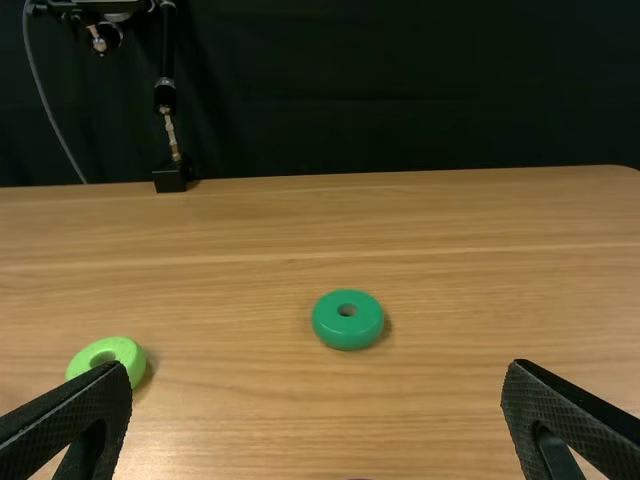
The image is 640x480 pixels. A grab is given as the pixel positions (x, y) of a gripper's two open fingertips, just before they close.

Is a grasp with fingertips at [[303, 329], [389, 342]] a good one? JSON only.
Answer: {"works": true}

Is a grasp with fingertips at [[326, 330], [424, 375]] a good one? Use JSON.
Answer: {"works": false, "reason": "finger_hits_object"}

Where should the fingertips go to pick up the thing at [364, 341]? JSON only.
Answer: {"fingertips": [[300, 325], [396, 327]]}

